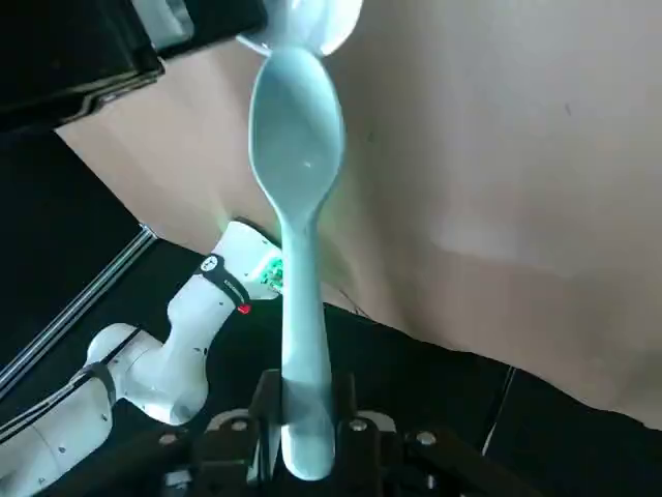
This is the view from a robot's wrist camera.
Operator: Locate a pale green spoon and estimate the distance from the camera (cm).
Robot: (298, 155), 14.4 cm
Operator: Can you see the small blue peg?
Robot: no
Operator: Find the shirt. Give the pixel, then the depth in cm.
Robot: shirt not found
